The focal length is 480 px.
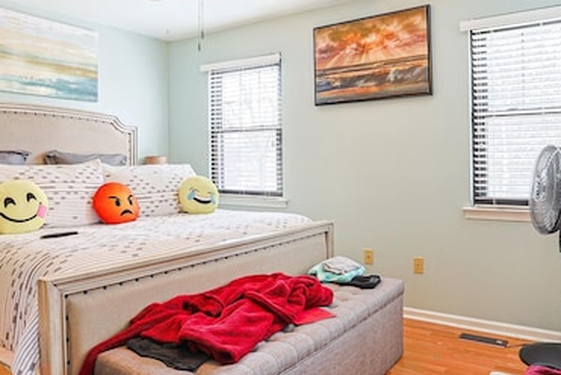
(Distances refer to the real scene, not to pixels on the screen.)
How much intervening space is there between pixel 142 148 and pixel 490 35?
10.6 ft

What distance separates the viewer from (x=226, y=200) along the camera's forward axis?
15.1ft

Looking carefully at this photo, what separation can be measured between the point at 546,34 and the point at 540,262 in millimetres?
1448

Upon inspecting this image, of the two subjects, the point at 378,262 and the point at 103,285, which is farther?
the point at 378,262

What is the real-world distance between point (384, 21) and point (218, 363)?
9.26 ft

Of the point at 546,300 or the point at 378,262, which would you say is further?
the point at 378,262

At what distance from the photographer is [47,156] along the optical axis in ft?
12.0

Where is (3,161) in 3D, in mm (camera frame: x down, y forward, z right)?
(-190, 3318, -1943)

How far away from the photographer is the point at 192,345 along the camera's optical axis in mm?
1696

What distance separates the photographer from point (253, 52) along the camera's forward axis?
4272mm

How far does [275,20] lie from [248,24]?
30 cm

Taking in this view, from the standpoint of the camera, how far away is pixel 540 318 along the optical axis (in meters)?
3.09

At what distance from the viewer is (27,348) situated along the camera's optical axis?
1629mm

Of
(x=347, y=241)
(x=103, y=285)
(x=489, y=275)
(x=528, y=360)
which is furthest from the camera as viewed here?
(x=347, y=241)

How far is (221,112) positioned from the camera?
4.57m

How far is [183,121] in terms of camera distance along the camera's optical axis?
483 cm

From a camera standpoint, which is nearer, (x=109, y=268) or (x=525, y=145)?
(x=109, y=268)

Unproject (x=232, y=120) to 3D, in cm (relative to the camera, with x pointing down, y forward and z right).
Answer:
(-64, 450, -46)

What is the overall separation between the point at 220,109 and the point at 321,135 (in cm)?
118

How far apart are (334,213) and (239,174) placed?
108 cm

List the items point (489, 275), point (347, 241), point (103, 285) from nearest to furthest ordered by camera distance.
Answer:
point (103, 285)
point (489, 275)
point (347, 241)

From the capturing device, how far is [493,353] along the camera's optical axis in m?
2.90

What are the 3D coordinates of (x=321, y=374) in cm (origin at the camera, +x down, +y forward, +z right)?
(75, 197, 16)
